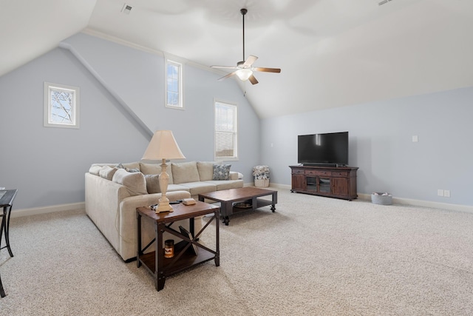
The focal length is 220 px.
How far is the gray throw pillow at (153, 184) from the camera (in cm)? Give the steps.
Edges: (152, 174), (152, 193)
True size ≈ 22.3 cm
Size in the image = 193 − 174 = 19 px
Depth = focal length × true size ÷ size in the image = 220 × 22.3 ÷ 19 = 258.2 cm
